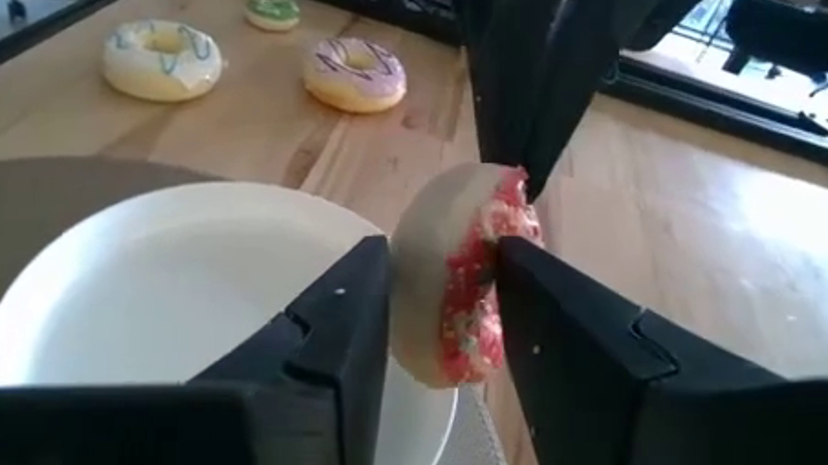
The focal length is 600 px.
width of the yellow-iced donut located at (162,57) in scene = 7.7 cm
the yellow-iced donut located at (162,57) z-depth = 40.9 cm
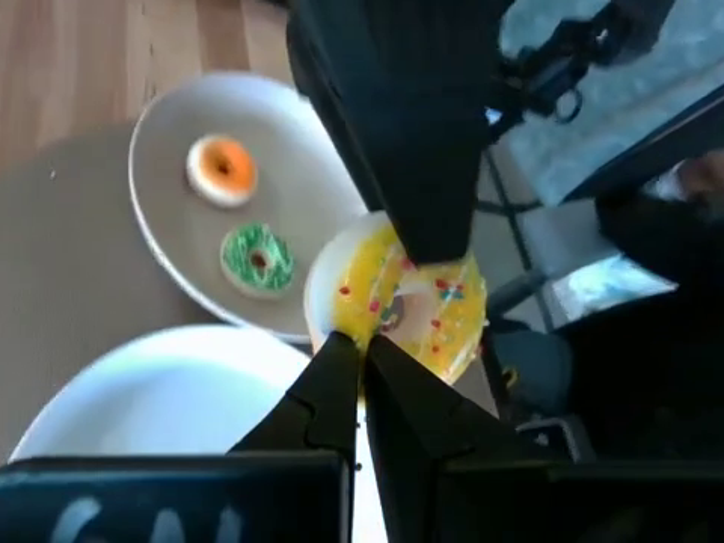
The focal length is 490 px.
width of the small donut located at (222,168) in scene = 4.7 cm
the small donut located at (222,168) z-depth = 32.6 cm
